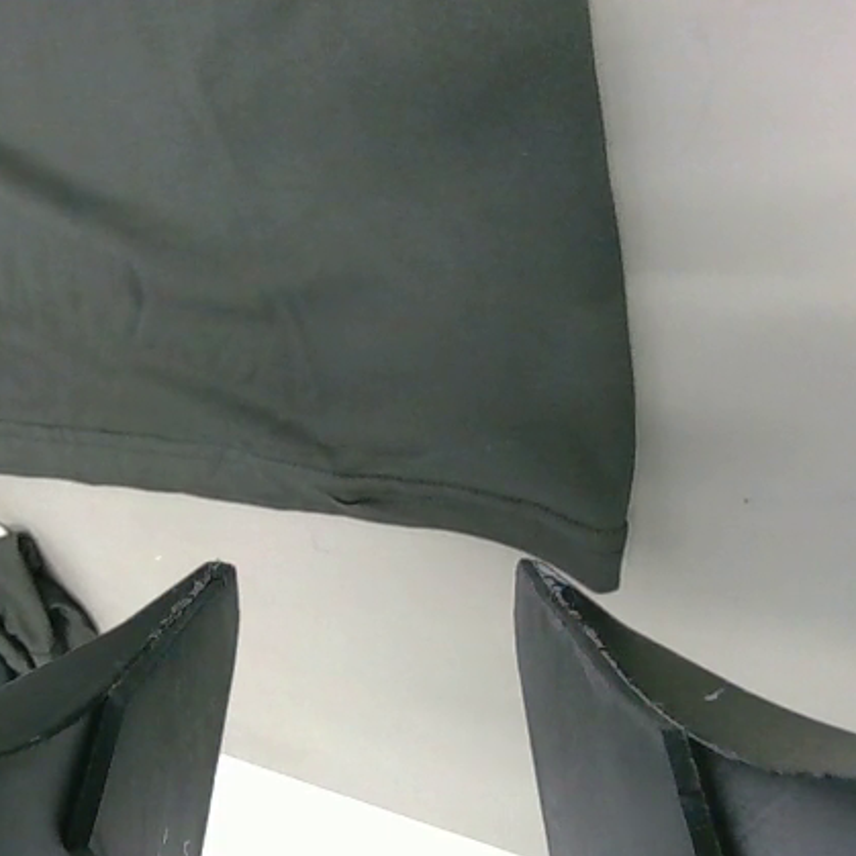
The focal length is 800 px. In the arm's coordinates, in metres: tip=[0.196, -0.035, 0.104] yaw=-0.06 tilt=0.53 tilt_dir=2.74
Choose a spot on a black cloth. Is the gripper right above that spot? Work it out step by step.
Black cloth: at (272, 246)
Where the gripper would land: (542, 357)
Offset right in the picture ≈ -0.082 m
Offset up in the picture ≈ 0.015 m
Picture right, in the arm's axes = (cos(yaw), sin(yaw)) = (cos(-0.06), sin(-0.06)) = (0.998, -0.060)
Picture up, in the arm's axes = (-sin(yaw), cos(yaw)) = (0.060, 0.998)
Move = offset right × picture right + offset up × picture up = -0.082 × (0.998, -0.060) + 0.015 × (0.060, 0.998) = (-0.081, 0.020) m
Target = tip + move = (0.196, -0.035) + (-0.081, 0.020) = (0.115, -0.015) m
Distance to move = √((-0.081)² + 0.020²) = 0.083 m
Lined up (within 0.02 m)? 0.083 ≥ 0.02, so no
